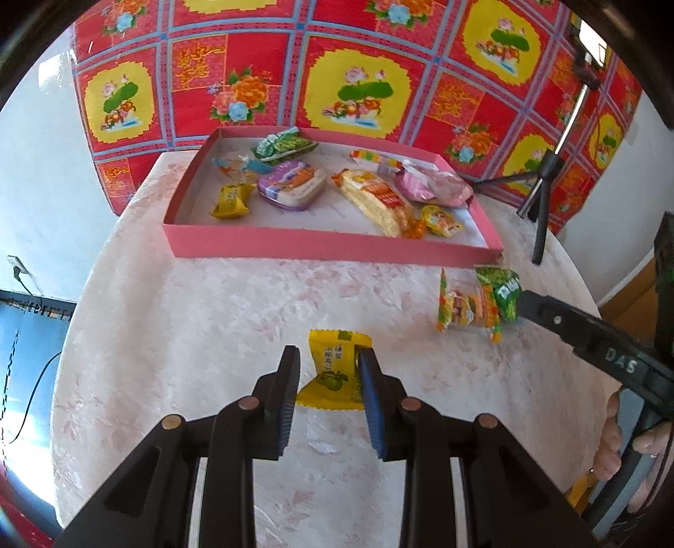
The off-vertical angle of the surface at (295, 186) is 86 deg.
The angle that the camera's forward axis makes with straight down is 39 deg.
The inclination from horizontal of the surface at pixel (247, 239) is 88 deg.
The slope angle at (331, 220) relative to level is 1 deg.
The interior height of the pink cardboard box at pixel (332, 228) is 1.2 inches.
